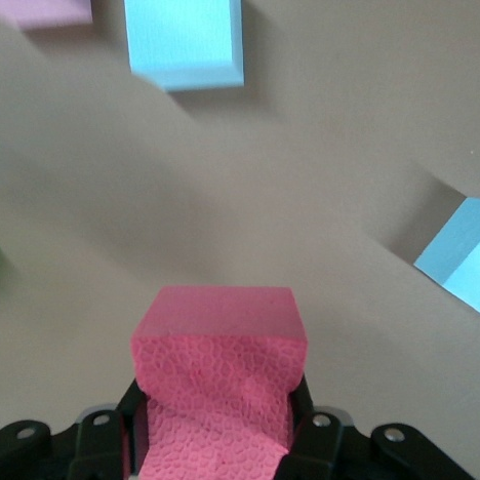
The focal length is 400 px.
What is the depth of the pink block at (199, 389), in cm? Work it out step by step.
True span: about 5.2 cm
Edges: (143, 389), (293, 389)
Apparent span = 293 - 143 = 150 px
Depth = focal length * true span / apparent span = 400 * 5.2 / 150 = 13.9 cm
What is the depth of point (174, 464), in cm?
13.6
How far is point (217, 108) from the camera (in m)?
0.285
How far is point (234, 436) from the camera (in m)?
0.135
